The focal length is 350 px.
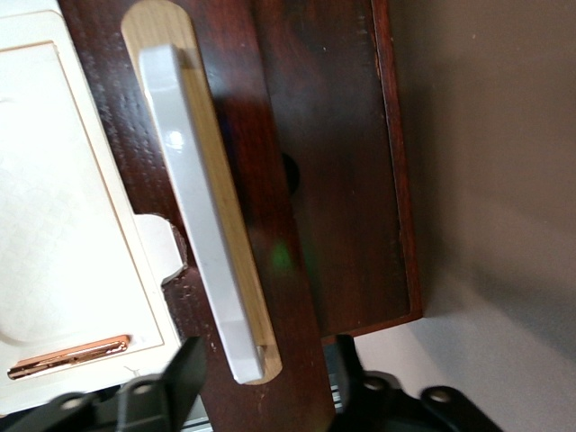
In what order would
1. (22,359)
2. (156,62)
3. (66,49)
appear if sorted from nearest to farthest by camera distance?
1. (156,62)
2. (66,49)
3. (22,359)

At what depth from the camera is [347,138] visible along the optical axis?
0.290 metres

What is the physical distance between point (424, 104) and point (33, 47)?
284 mm

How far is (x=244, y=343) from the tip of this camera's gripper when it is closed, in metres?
0.014

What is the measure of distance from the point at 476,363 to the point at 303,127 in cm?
22.6

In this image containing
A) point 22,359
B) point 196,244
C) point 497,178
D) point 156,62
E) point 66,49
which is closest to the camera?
point 156,62

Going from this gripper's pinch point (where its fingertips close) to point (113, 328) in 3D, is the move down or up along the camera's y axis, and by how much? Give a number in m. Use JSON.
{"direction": "down", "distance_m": 0.047}

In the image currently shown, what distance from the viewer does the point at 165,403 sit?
0.109 m

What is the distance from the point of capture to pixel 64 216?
11.41 inches

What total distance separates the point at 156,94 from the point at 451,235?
0.215m

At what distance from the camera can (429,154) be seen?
0.841 ft

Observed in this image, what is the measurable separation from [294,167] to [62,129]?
0.185 meters

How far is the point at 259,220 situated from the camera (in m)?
0.187

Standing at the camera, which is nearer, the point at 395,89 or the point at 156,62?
the point at 156,62

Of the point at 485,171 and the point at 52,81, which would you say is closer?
the point at 485,171

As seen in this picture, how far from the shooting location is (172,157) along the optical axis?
0.452 ft

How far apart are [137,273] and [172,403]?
0.711ft

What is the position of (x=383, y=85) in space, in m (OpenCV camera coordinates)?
(0.075, -0.109, 0.280)

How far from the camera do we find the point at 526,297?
18.5cm

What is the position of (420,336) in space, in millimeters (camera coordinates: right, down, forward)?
(139, 123, 371)

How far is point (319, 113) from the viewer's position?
282 mm

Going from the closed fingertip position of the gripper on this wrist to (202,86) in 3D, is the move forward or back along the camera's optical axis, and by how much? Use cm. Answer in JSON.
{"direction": "back", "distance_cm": 1.8}

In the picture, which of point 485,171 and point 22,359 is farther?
point 22,359

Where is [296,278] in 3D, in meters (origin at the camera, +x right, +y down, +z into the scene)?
(0.003, 0.033, 0.200)

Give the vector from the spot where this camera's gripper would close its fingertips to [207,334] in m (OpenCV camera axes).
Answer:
(-0.037, 0.014, 0.041)

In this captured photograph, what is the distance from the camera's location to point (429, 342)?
1.146ft

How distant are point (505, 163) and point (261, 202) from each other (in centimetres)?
12.6
